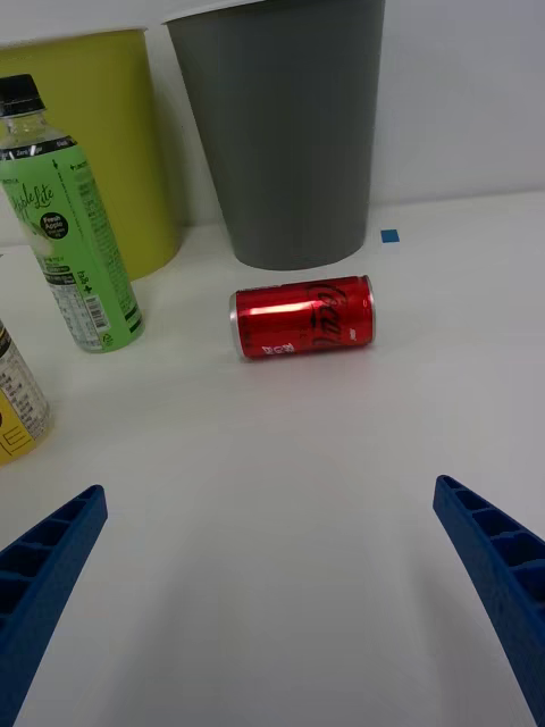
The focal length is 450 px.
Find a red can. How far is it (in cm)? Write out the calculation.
Location: (302, 316)
Edges: (236, 326), (374, 309)
Span in pixels = √((374 - 236)² + (326 - 309)²) = 139 px
True span ≈ 10.0 cm
Depth = focal length × true span / span in pixels = 450 × 10.0 / 139 = 32.4 cm
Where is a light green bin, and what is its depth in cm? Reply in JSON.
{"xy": [109, 149], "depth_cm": 42.3}
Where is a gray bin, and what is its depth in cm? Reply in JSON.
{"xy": [283, 138], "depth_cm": 39.1}
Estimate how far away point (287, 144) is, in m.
0.395
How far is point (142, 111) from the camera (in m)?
0.443
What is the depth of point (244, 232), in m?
0.471
